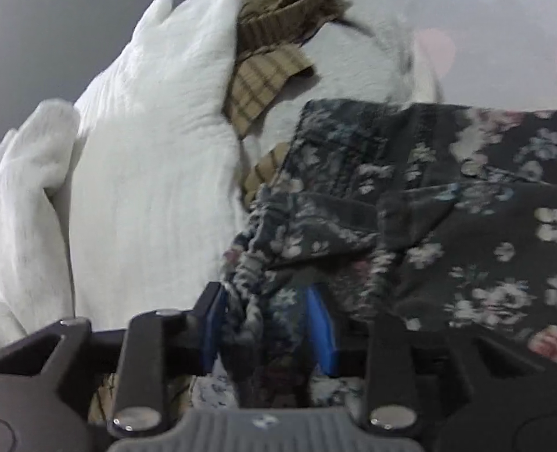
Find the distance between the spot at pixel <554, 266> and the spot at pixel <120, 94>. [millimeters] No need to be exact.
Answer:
Best guess: 275 millimeters.
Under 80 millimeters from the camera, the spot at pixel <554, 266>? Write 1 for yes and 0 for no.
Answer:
0
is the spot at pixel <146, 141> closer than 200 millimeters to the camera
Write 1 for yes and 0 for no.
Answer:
0
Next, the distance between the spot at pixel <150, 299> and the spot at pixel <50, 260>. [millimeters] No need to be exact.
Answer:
Roughly 89 millimeters in a straight line.
